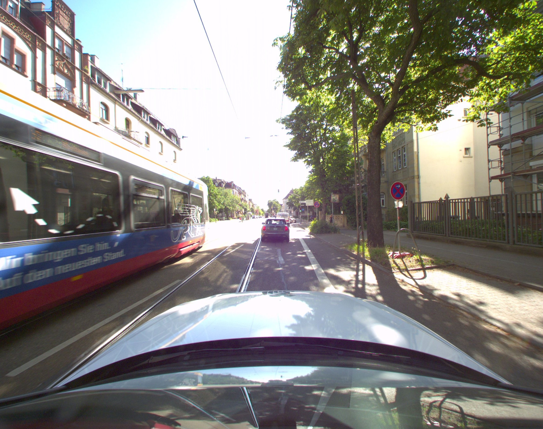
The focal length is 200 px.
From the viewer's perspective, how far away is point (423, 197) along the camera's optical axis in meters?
19.7

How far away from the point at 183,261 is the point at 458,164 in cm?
2534

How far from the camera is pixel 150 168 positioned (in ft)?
17.7

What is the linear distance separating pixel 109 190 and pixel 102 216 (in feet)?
3.34

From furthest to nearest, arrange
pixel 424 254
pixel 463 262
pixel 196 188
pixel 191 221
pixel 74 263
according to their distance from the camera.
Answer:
pixel 196 188, pixel 191 221, pixel 424 254, pixel 463 262, pixel 74 263

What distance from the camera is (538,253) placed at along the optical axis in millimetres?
6257

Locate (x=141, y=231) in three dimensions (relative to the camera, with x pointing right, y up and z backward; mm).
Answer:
(-3229, -427, -4913)

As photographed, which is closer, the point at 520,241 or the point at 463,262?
the point at 463,262

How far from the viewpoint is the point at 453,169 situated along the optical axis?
1977 cm

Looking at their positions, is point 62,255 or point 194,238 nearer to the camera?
point 62,255

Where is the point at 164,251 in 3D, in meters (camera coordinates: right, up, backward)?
(-3.23, -1.10, -5.94)

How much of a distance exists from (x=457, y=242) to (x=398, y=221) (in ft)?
31.2

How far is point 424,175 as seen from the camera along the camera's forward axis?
19672mm

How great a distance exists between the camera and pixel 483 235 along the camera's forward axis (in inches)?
372

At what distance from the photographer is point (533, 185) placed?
11015 mm

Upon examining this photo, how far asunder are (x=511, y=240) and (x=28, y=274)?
12.3 m

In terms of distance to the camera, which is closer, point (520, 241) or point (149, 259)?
point (149, 259)

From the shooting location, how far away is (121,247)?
13.9ft

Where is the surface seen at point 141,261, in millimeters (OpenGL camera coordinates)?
(-3217, -1155, -4895)

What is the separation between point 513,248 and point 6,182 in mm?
12288

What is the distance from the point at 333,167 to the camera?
15382 mm

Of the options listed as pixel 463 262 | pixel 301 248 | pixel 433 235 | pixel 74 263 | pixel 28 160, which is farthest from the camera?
pixel 433 235

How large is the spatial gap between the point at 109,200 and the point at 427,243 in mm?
12851
